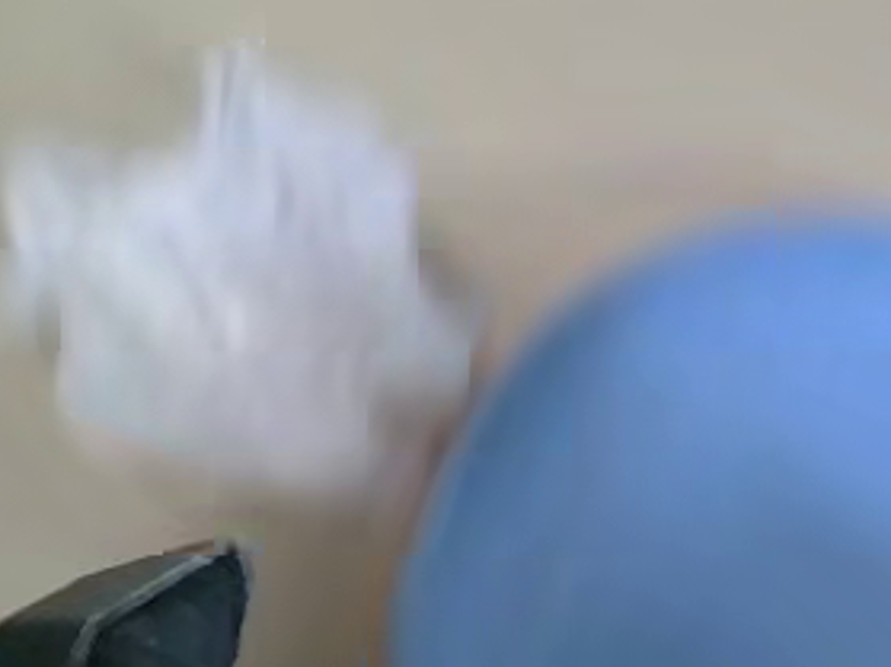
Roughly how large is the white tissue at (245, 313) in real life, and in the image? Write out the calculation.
Real size ≈ 4.9 cm
Edges: (164, 151), (338, 499)
Size in pixels = √((338 - 164)² + (499 - 151)²) = 389 px
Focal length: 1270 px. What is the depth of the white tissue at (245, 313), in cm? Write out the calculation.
Distance = focal length × real size / size in pixels = 1270 × 4.9 / 389 = 16.0 cm
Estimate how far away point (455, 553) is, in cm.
15.1
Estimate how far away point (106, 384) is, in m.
0.160
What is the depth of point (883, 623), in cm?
18.3
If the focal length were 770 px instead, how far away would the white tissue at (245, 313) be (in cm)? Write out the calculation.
Distance = focal length × real size / size in pixels = 770 × 4.9 / 389 = 9.7 cm
